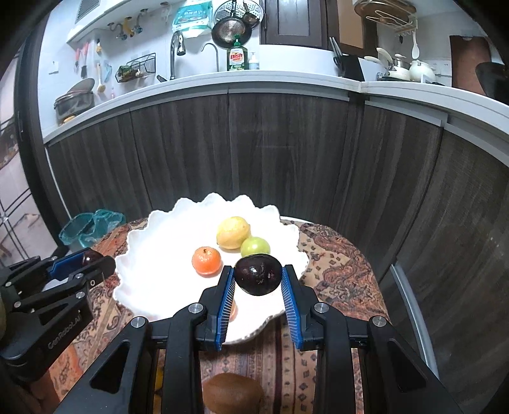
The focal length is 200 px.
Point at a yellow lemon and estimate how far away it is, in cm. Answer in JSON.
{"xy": [233, 232], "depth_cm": 31.5}
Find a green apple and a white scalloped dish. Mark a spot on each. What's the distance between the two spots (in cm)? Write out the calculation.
Green apple: pixel (254, 246), depth: about 29.0 cm
White scalloped dish: pixel (153, 280), depth: about 27.4 cm
Gap in the image plane: about 17.5 cm
Depth gap = 29.0 - 27.4 = 1.6 cm
Straight-line distance = sqrt(gap in the image plane^2 + depth gap^2) = sqrt(17.5^2 + 1.6^2) = 17.6 cm
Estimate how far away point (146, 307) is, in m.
0.223
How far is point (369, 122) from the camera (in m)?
0.472
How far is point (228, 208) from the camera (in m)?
0.369
